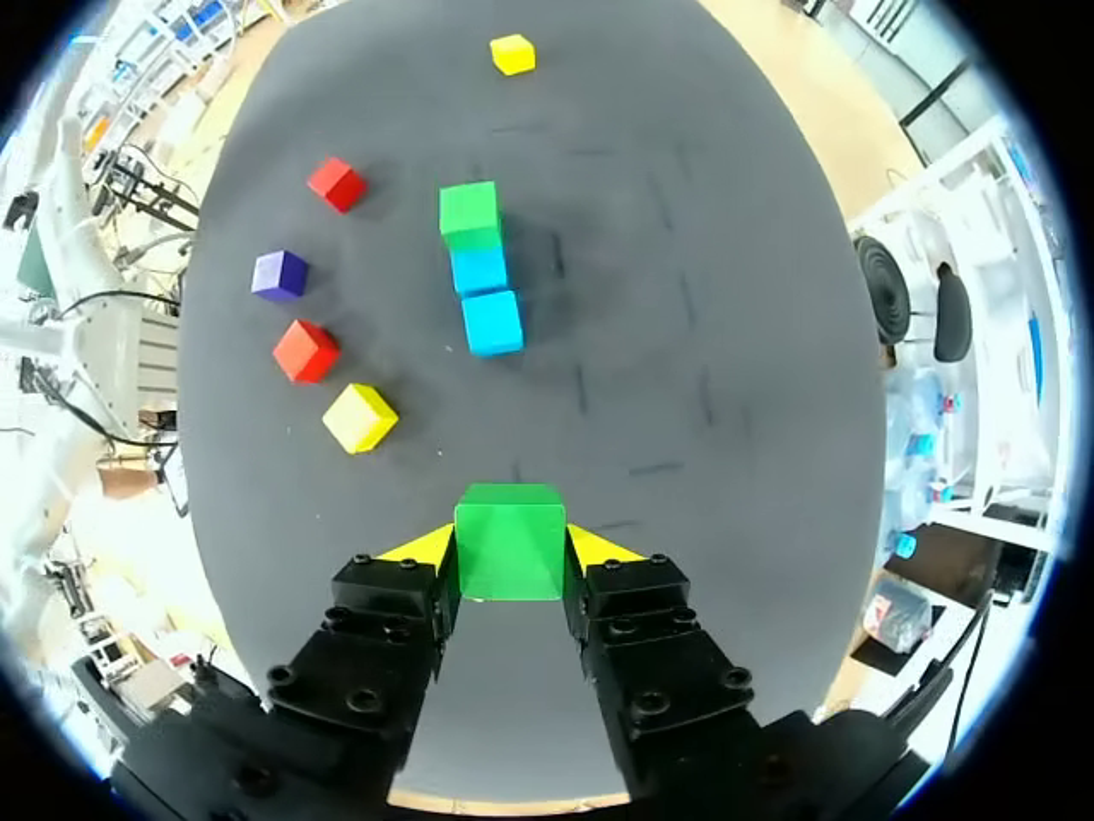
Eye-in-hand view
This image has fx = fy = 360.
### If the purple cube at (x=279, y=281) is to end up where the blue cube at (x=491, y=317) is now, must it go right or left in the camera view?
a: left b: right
b: right

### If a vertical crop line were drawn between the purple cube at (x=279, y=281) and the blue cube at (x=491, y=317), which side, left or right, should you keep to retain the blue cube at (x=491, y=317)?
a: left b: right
b: right

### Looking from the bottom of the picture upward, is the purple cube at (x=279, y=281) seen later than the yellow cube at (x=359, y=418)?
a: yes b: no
a: yes

